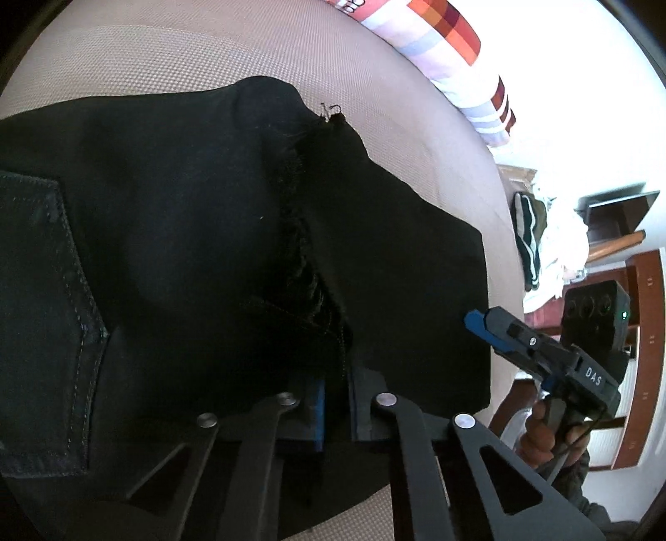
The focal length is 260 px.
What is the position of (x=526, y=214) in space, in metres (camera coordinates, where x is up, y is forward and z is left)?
(0.234, 0.684, -0.669)

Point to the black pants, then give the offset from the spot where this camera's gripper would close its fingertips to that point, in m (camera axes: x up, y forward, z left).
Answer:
(175,233), offset (0.055, -0.041, 0.065)

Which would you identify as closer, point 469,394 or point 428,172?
point 469,394

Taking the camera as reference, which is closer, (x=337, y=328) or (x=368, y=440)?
(x=368, y=440)

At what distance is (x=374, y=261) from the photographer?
0.527 ft

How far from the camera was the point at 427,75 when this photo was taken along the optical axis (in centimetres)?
34.4

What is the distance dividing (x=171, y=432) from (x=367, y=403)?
67 millimetres

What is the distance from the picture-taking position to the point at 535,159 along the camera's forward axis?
660 millimetres

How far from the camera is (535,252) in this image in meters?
0.731

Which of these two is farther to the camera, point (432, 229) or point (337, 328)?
point (432, 229)

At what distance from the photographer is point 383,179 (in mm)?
176

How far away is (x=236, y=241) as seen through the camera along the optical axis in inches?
4.15

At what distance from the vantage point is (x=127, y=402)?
0.221 feet

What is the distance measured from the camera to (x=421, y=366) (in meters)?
0.172

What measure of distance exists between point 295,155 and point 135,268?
0.098 metres

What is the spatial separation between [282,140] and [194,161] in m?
0.051

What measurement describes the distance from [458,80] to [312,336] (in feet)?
1.690

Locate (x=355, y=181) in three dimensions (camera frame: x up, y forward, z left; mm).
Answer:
(65, 155, -14)
